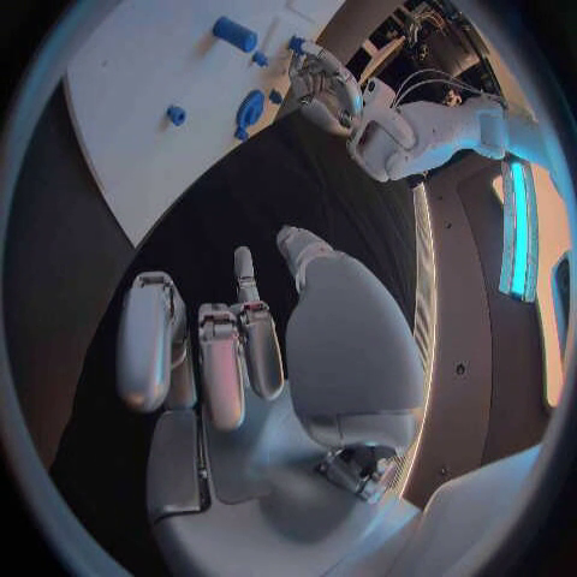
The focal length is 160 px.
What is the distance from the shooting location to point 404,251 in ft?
4.999

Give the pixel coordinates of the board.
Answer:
(134, 108)

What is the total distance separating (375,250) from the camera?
47.32 inches
